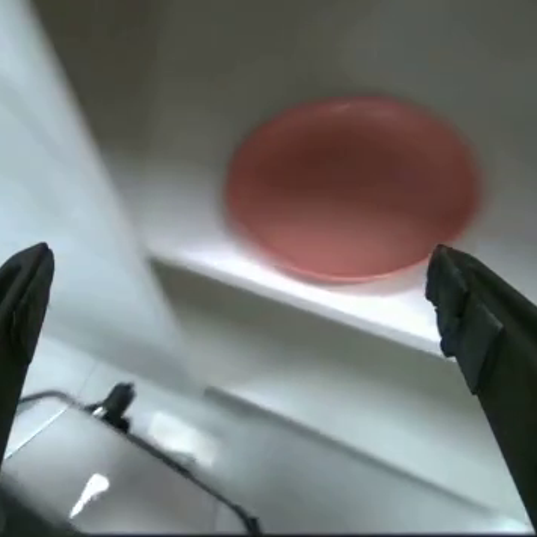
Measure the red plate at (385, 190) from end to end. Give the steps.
Real size ≈ 17.6 cm
Endpoints: (224, 190), (480, 190)
Size in the image = 480 − 224 = 256 px
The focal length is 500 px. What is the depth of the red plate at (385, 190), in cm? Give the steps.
Depth = focal length × real size / size in the image = 500 × 17.6 / 256 = 34.4 cm
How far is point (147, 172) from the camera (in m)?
0.391
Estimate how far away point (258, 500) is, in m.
0.619
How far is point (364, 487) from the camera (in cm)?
59.4
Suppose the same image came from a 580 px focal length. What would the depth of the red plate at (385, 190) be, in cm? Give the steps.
Depth = focal length × real size / size in the image = 580 × 17.6 / 256 = 39.9 cm
